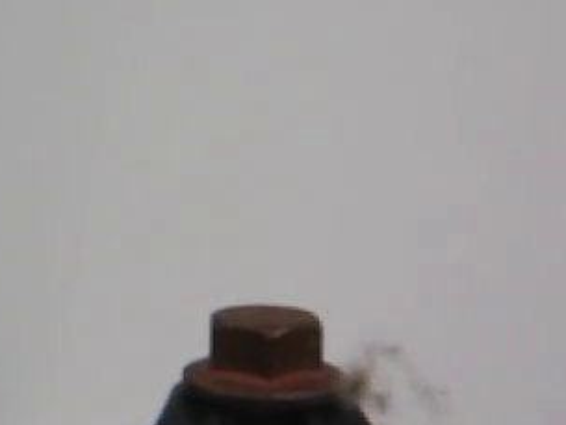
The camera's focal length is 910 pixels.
Along the camera's viewing axis, the surface at (162, 4) is 758 millimetres out.
The surface at (2, 91) is at a depth of 823 millimetres.
From the viewpoint of this photo, the surface at (377, 418) is 721 millimetres away.
The surface at (364, 156) sits 709 millimetres from the camera.
In this image, the depth of the surface at (283, 288) is roughly 744 millimetres.
The camera depth at the surface at (229, 242) is 760 millimetres.
Along the camera's viewing axis, the surface at (127, 67) is 777 millimetres out.
